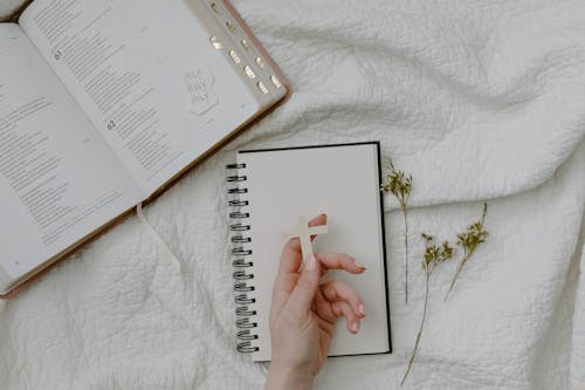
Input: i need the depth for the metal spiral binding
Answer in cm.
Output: 90.7 cm, roughly.
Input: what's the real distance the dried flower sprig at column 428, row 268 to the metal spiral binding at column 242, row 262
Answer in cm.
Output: roughly 18.3 cm
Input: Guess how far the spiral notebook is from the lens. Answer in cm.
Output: The camera is 90.3 cm from the spiral notebook.
